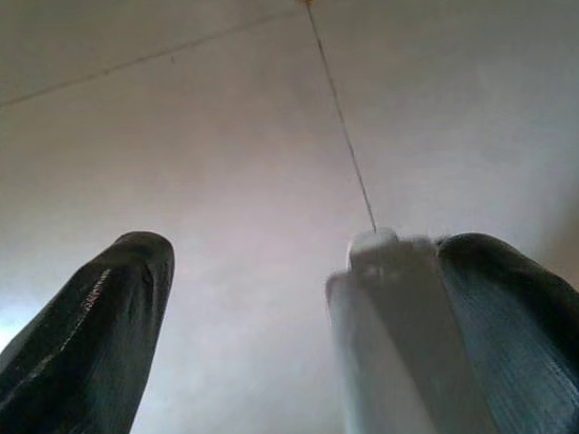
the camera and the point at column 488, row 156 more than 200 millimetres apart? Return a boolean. True
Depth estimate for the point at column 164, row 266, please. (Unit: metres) Around 0.092 metres
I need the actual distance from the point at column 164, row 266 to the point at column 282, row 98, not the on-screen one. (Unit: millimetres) Around 454 millimetres
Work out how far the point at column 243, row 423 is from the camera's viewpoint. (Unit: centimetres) Around 49.1 centimetres
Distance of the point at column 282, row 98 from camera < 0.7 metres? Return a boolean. True
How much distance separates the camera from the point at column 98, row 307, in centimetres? Around 6.6 centimetres
